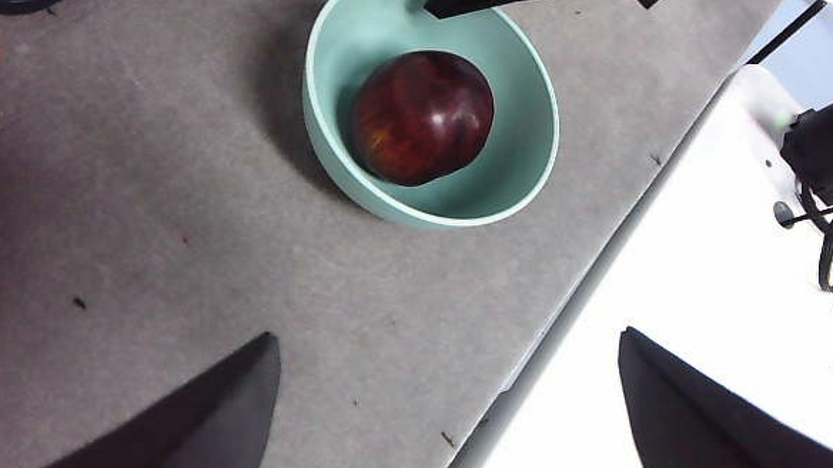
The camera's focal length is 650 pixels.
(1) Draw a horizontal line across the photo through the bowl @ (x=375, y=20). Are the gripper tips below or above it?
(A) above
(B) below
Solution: B
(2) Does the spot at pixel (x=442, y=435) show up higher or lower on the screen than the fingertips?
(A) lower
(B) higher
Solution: A
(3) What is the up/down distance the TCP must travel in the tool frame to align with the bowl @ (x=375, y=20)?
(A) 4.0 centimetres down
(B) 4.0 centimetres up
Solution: B
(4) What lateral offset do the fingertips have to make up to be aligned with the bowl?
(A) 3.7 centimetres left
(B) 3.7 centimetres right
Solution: A
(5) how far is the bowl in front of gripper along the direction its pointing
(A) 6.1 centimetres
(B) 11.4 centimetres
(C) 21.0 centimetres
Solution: C
